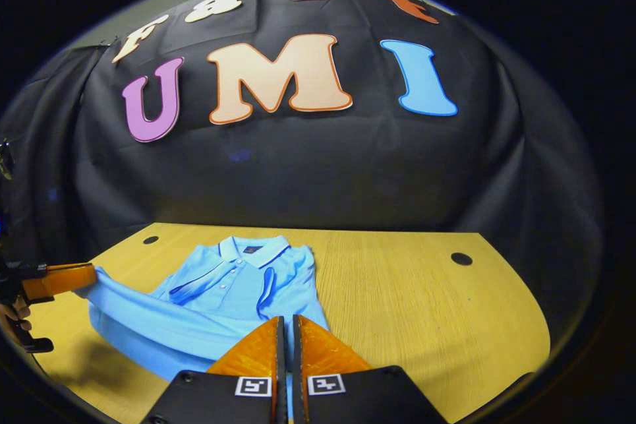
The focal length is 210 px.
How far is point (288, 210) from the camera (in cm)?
56.7
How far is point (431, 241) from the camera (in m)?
0.459
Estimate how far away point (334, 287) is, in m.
0.350
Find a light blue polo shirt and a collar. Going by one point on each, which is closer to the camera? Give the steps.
Light blue polo shirt: at (242, 281), depth ~ 37.7 cm
Collar: at (275, 245), depth ~ 48.8 cm
Comparison: 37.7 < 48.8
Answer: light blue polo shirt
